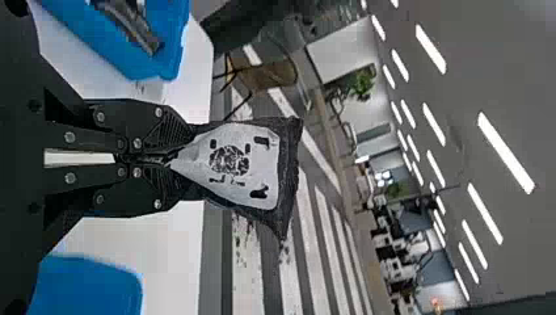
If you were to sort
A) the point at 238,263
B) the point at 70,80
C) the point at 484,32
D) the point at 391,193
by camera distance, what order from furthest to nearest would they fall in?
the point at 391,193
the point at 484,32
the point at 238,263
the point at 70,80

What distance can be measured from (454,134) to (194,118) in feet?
17.56

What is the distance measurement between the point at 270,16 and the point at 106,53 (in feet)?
3.63

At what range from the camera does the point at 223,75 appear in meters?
1.96

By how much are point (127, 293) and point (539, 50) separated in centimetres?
361.3

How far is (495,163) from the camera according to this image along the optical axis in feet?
12.98

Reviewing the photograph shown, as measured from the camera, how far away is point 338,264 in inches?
175.29

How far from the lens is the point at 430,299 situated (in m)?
6.79

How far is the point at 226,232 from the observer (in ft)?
6.40

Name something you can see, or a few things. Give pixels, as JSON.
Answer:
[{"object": "packet", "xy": [289, 173]}]

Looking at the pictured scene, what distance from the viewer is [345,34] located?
22.556 ft

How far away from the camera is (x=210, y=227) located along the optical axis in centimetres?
180.9

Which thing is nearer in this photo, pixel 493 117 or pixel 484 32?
pixel 484 32

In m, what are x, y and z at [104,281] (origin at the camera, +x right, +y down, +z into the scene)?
(-0.167, 0.118, 0.265)

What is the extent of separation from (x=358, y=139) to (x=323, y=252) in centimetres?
435.2

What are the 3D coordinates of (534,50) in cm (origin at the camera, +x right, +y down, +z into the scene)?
(237.7, -99.7, 266.2)

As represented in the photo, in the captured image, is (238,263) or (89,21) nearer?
(89,21)

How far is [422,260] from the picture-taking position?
6975 mm
